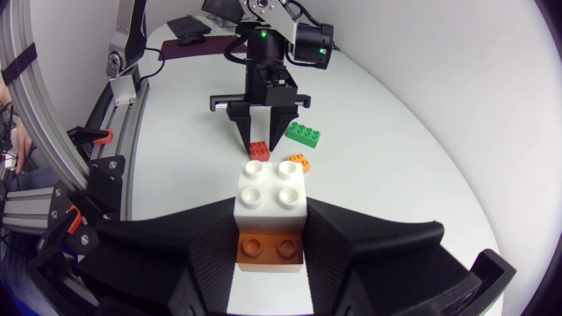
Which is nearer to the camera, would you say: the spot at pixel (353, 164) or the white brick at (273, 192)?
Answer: The closer one is the white brick at (273, 192).
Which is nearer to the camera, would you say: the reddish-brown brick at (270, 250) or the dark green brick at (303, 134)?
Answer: The closer one is the reddish-brown brick.
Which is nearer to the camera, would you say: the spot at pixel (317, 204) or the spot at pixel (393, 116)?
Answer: The closer one is the spot at pixel (317, 204).
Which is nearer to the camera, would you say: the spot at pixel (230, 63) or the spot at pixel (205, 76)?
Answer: The closer one is the spot at pixel (205, 76).
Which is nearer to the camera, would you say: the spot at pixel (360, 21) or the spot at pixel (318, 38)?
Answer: The closer one is the spot at pixel (318, 38).
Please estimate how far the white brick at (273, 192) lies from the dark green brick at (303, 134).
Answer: Somewhere around 31.0 centimeters.
